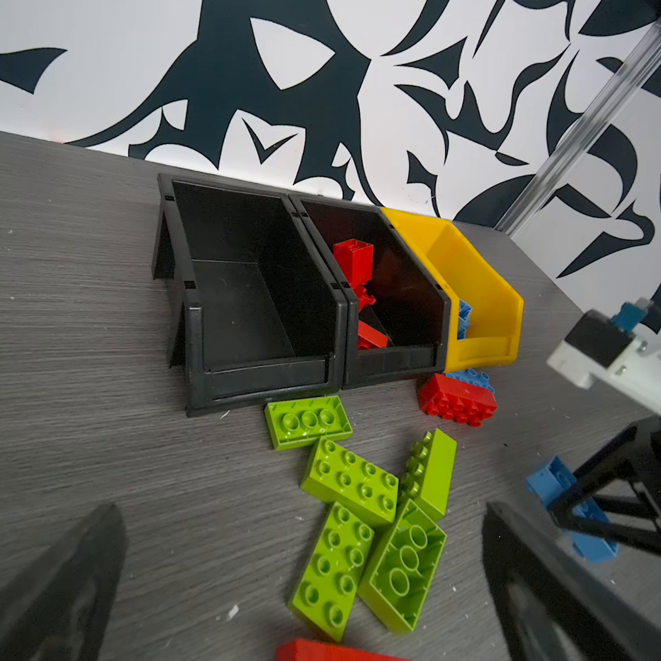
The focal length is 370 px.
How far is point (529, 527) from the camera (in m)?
0.081
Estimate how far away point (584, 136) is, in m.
0.687
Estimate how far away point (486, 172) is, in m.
0.714
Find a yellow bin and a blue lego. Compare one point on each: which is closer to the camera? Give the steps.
Yellow bin: pixel (445, 251), depth ≈ 47.8 cm
Blue lego: pixel (628, 318), depth ≈ 24.9 cm
Comparison: 24.9 < 47.8
Closer: blue lego
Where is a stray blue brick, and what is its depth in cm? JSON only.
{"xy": [551, 480], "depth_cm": 28.8}
